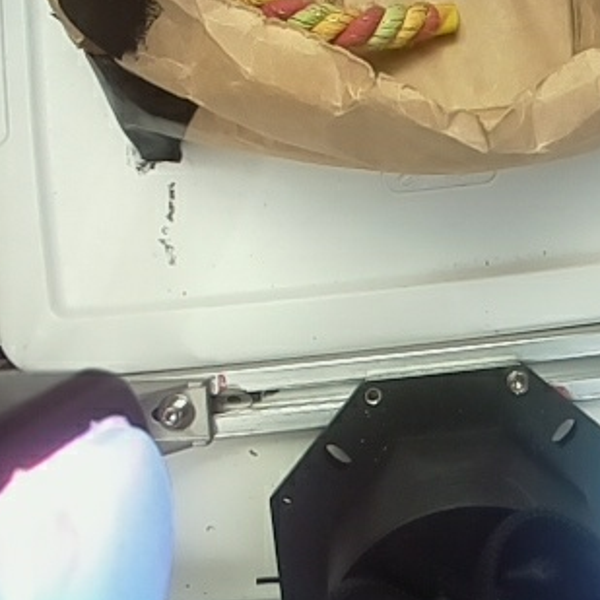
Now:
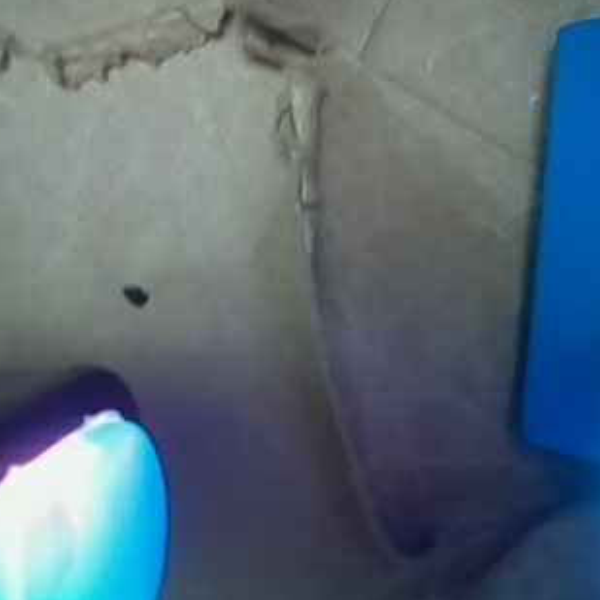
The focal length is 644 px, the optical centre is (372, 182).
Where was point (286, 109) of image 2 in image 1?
out of view
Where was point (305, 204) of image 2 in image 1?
out of view
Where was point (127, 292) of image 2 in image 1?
out of view
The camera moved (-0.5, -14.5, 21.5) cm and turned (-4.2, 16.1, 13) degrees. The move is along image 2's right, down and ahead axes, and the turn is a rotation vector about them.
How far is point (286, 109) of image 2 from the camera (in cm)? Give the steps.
Match in image 1: out of view, so can't triangulate
Estimated depth ≈ 10.7 cm
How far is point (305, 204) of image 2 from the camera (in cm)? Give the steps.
Match in image 1: out of view, so can't triangulate
Estimated depth ≈ 10.5 cm
